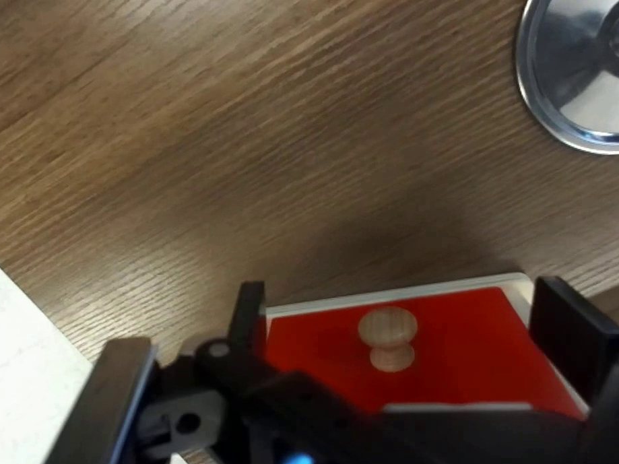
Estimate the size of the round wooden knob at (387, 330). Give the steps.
Physical size ≈ 2.6 cm
Endpoints: (387, 306), (387, 372)
Size in the image = 372 - 306 = 66 px
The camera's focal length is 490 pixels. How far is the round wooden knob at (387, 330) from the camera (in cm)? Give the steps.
Distance from the camera = focal length · physical size / size in the image = 490 · 2.6 / 66 = 19.3 cm
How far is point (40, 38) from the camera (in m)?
0.209
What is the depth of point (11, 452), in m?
1.372
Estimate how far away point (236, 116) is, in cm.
21.7
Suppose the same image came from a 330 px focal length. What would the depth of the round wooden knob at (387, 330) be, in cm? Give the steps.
Distance from the camera = focal length · physical size / size in the image = 330 · 2.6 / 66 = 13.0 cm
